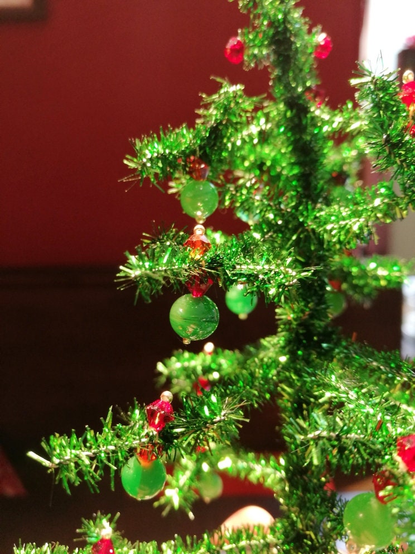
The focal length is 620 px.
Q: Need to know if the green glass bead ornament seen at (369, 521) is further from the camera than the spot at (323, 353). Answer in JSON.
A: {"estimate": false}
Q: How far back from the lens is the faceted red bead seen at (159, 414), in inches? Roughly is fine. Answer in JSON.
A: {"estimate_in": 5}
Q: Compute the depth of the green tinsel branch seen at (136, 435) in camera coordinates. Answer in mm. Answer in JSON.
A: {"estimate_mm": 120}
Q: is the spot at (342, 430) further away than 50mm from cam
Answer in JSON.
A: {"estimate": true}
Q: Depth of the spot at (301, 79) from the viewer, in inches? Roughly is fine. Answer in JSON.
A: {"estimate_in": 6}
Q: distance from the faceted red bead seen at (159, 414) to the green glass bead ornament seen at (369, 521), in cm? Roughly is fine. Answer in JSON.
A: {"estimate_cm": 4}
